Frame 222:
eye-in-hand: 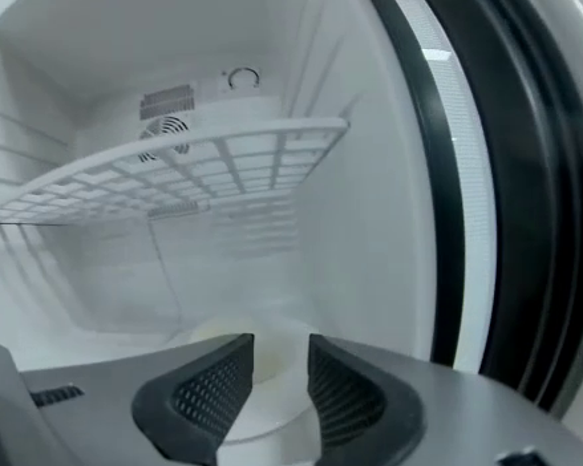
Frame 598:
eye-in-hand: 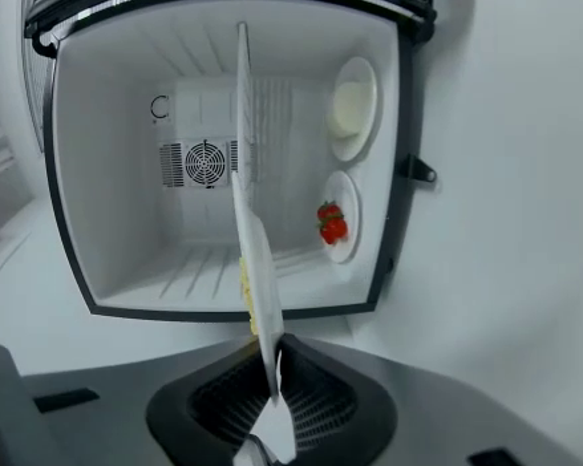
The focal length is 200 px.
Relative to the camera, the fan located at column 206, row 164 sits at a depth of 36.3 cm.
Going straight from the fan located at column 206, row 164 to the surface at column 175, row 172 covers 7.2 cm.
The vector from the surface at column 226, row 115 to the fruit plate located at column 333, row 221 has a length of 28.6 cm.
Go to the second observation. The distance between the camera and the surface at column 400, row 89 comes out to 19.0 cm.
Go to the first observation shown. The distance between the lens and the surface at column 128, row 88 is 22.4 cm.
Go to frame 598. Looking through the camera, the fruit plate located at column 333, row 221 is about 31.7 cm away.
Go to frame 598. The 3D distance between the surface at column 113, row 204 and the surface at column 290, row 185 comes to 33.5 cm.
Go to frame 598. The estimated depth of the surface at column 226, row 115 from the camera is 34.7 cm.
